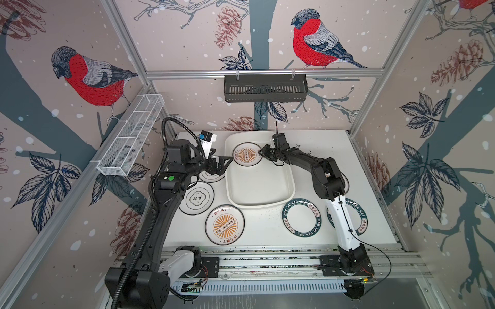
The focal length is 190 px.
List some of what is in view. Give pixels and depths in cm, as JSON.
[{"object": "orange sunburst plate", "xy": [224, 224], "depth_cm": 85.6}]
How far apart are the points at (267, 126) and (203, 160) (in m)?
0.720
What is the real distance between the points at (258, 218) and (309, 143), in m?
0.573
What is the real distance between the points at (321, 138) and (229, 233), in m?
0.788
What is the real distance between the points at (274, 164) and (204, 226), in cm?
44.5
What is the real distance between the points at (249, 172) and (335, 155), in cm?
52.2
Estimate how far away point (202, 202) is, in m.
0.926
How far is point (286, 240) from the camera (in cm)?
81.8
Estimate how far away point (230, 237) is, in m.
0.821
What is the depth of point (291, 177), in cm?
91.7
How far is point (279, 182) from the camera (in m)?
0.981
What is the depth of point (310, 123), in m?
1.231
